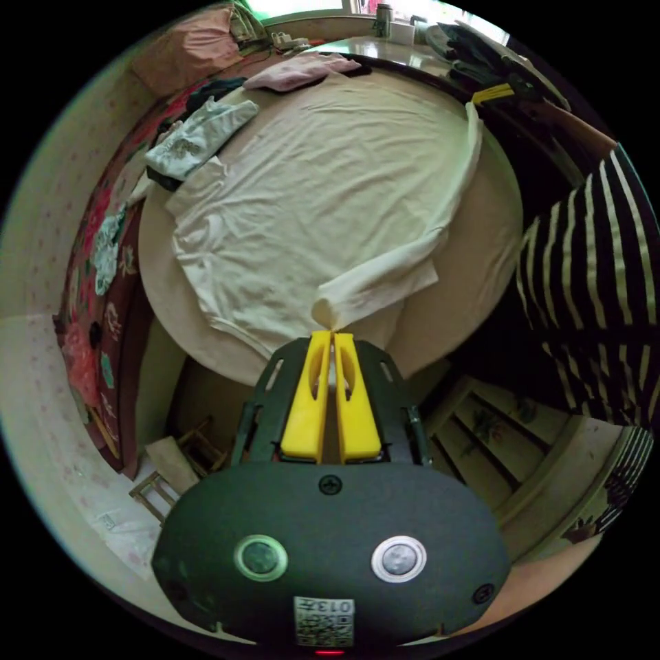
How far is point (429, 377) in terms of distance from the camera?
3.295ft

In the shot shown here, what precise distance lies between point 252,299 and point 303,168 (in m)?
0.264

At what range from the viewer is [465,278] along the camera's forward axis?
10.79 inches

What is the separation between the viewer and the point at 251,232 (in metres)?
0.300

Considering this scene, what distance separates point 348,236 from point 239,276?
19.7cm

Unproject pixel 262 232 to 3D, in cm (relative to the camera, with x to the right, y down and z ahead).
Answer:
(-12.3, -17.7, 29.8)

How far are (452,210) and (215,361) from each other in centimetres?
52.0

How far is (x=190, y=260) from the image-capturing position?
1.025 ft

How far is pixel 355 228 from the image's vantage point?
281 mm

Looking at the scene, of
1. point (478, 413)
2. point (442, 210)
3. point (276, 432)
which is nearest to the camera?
point (276, 432)

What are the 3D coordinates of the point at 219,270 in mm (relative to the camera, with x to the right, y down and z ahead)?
(-211, -118, 311)

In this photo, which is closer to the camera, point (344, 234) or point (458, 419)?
point (344, 234)

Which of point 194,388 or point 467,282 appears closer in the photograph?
point 467,282

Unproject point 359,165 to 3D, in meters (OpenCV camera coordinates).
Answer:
(0.048, -0.305, 0.268)

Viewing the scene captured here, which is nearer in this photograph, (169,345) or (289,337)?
(289,337)

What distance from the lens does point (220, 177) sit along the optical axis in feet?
0.968

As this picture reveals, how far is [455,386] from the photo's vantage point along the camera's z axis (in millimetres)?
835

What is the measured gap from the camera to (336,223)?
0.285m

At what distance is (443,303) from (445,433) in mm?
682

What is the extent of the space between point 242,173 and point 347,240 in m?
0.281

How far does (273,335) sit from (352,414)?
0.862 ft

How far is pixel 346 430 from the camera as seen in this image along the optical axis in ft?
0.218

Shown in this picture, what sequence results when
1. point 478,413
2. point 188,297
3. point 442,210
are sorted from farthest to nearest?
point 478,413, point 188,297, point 442,210
